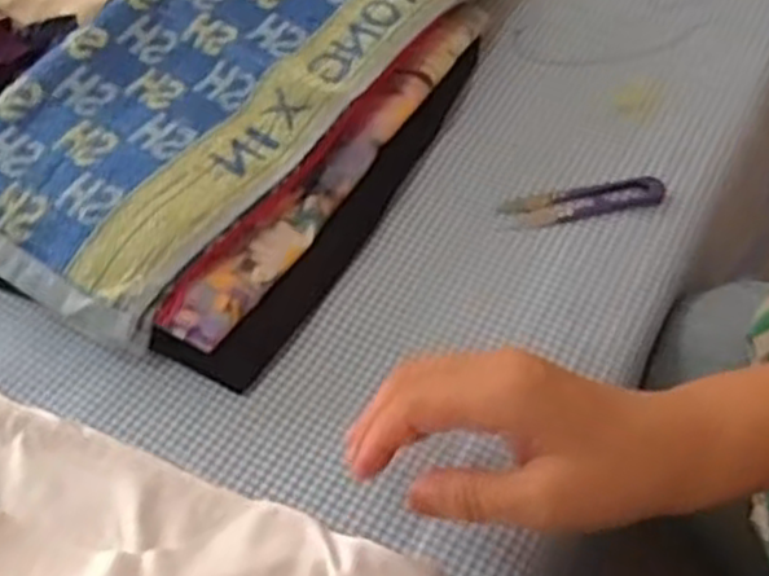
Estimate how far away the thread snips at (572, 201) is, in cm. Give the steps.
Opposite edges: (504, 218), (666, 187)
True span ≈ 10.2 cm
Apparent span = √((666 − 504)² + (218 − 187)²) = 165 px
Focal length ≈ 940 px
Depth = focal length × true span / apparent span = 940 × 10.2 / 165 = 58.1 cm
